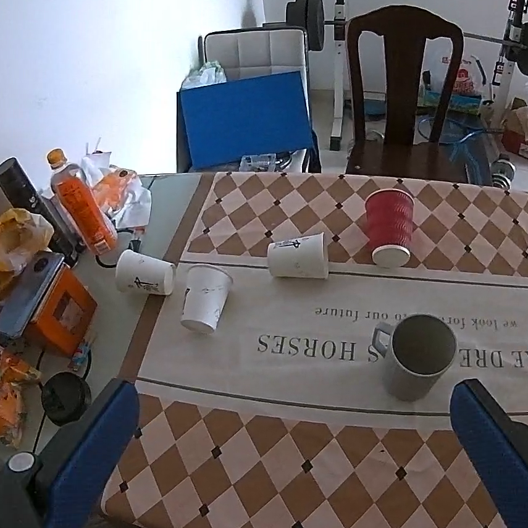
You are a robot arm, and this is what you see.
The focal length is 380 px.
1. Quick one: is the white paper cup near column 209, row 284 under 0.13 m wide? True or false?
True.
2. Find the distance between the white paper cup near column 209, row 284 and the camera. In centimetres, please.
The estimated depth of the white paper cup near column 209, row 284 from the camera is 55.8 cm.
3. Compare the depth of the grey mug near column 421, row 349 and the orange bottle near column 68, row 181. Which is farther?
Comparing how far the grey mug near column 421, row 349 and the orange bottle near column 68, row 181 are from the camera, the farther is the orange bottle.
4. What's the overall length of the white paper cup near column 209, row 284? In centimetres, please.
The actual length of the white paper cup near column 209, row 284 is close to 10.1 cm.
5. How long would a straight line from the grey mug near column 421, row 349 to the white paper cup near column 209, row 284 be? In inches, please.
The grey mug near column 421, row 349 and the white paper cup near column 209, row 284 are 12.5 in apart.
